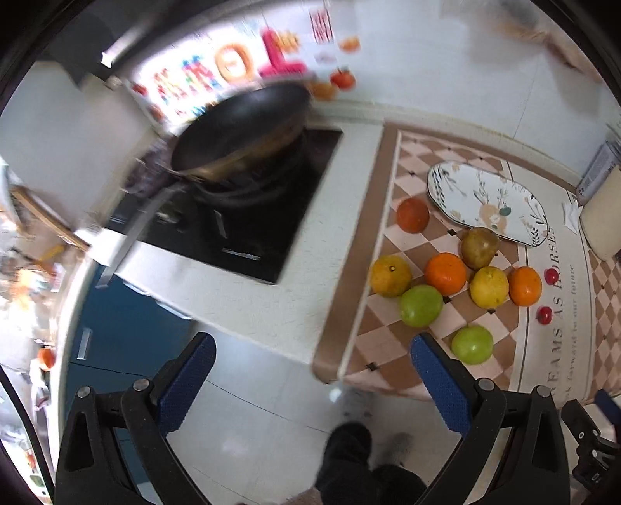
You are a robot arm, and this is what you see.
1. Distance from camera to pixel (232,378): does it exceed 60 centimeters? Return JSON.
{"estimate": true}
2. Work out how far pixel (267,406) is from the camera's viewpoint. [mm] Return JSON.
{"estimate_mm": 975}
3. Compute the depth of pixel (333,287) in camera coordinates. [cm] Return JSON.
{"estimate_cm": 35.2}
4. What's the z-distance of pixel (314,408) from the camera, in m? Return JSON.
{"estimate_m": 0.942}
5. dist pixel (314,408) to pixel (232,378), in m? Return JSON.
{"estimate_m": 0.438}
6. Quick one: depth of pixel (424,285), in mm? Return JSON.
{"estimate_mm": 288}
